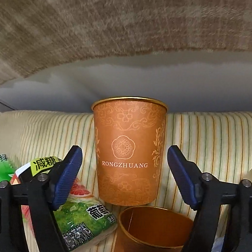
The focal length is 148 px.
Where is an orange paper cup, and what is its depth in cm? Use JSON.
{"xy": [129, 153], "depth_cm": 9.8}
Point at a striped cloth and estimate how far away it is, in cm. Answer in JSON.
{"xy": [236, 136], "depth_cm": 12.2}
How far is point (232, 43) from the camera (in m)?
0.09
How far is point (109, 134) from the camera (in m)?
0.10
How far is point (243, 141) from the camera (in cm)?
11.7
